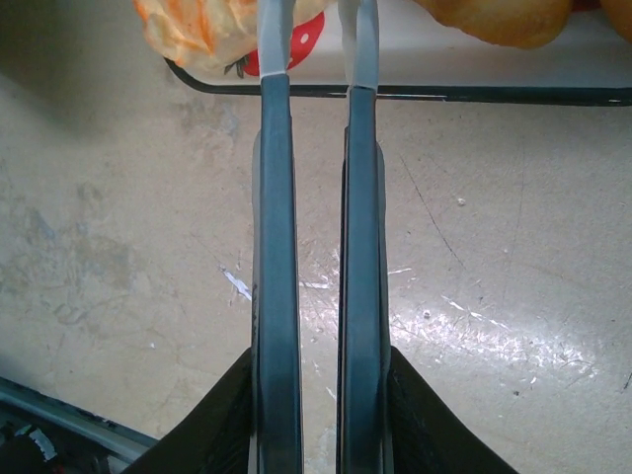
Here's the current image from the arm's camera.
Which of the tray near (x=474, y=94) and the spot at (x=83, y=16) is at the greater distance from the camera?
the spot at (x=83, y=16)

please estimate depth for the spot at (x=43, y=175)
In centimeters, please.
32.1 cm

Give me the range from the camera to the spot at (x=209, y=366). In centimeters, please.
28.0 cm

Is it the case that the spot at (x=483, y=330) is closer to the camera than the spot at (x=227, y=247)? Return a boolean.
true

I'd like to know the distance between the spot at (x=227, y=247) and the tray near (x=474, y=94). In centimeters, please.
16.6 cm

how far away is the spot at (x=311, y=332) from the camera in this shot
In centimeters, please.
23.3 cm

